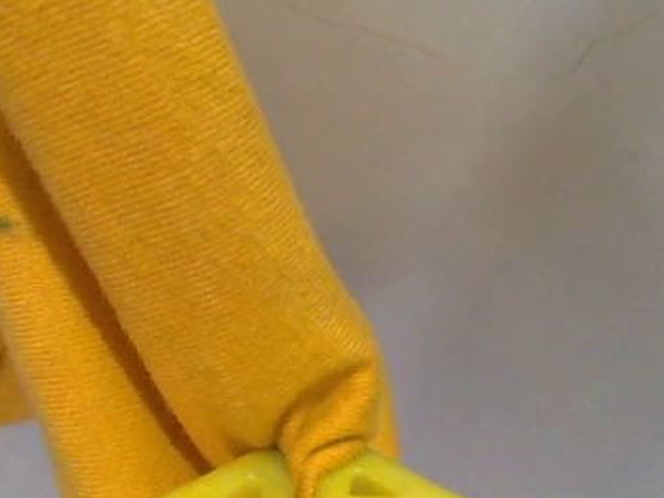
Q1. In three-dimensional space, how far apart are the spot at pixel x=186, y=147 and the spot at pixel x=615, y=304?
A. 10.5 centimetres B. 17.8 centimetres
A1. A

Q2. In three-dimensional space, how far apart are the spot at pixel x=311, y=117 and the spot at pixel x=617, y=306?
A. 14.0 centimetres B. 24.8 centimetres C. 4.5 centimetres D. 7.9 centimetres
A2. D

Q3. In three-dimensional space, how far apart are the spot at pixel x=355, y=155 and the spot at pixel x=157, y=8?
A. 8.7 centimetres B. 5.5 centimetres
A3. A

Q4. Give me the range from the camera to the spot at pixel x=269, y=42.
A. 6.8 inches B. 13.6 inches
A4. A

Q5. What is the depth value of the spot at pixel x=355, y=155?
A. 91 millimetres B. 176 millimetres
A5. B

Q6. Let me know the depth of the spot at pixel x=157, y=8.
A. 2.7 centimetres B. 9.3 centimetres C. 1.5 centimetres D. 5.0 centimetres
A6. B

